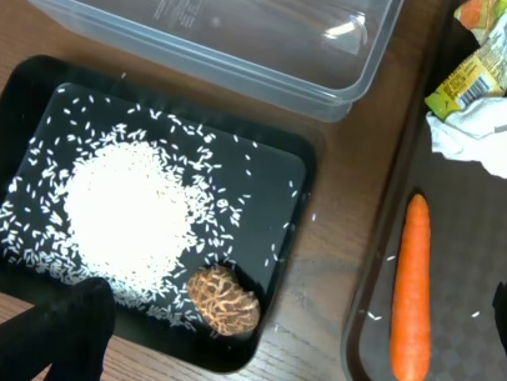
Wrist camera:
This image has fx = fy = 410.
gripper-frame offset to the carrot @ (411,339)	Right by 3.0 in, down by 7.1 in, forward by 5.5 in.
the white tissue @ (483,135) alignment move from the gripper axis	Right by 5.6 in, down by 2.2 in.
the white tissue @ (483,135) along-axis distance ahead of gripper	9.1 in.
